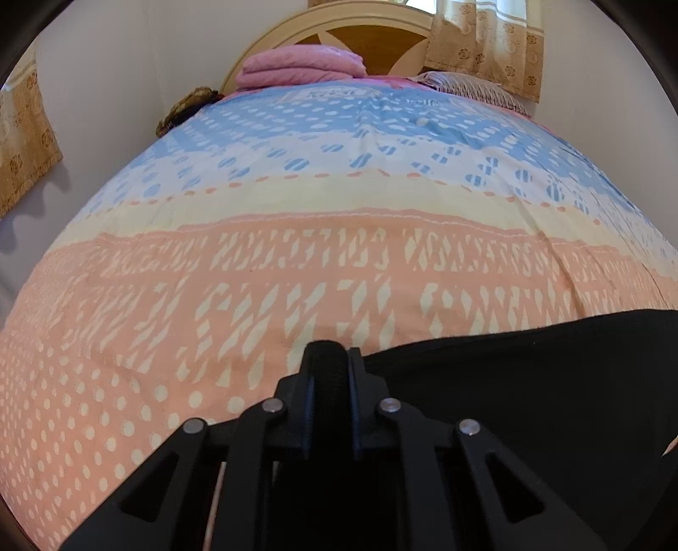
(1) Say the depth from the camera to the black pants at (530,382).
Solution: roughly 11 centimeters
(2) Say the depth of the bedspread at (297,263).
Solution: roughly 18 centimeters
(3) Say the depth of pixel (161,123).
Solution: roughly 105 centimeters
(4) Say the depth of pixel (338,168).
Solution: roughly 27 centimeters
